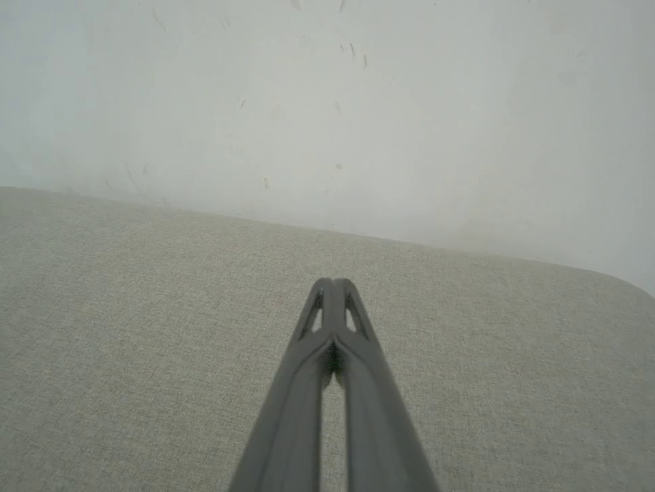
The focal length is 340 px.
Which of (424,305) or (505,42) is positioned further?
(505,42)

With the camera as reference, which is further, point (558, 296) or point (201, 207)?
point (201, 207)

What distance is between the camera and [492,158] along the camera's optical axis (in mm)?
497

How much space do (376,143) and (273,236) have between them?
223 mm

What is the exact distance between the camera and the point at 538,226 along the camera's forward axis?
54.3cm

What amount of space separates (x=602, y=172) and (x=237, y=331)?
550 millimetres

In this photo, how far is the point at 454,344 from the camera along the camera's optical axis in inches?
11.38

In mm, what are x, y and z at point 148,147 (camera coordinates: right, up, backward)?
(-314, 173, -590)

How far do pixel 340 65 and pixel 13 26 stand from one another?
0.53 meters

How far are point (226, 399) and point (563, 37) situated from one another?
1.768 ft

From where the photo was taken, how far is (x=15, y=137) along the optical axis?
0.63 meters

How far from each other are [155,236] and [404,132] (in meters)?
0.37

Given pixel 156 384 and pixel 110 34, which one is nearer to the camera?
pixel 156 384

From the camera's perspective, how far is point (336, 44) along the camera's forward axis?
449 mm

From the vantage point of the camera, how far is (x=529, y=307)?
13.68 inches

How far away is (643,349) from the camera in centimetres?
31.1

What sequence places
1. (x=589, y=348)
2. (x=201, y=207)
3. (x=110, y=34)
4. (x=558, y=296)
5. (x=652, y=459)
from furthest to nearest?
(x=201, y=207) > (x=110, y=34) > (x=558, y=296) > (x=589, y=348) > (x=652, y=459)

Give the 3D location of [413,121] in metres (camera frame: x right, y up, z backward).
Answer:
(0.125, 0.182, -0.487)

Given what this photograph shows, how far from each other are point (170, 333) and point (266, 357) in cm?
8.2

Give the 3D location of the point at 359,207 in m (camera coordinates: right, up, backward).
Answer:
(0.054, 0.066, -0.581)

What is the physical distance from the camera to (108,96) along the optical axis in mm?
550

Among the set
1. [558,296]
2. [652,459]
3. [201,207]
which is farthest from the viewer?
[201,207]

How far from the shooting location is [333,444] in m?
0.20
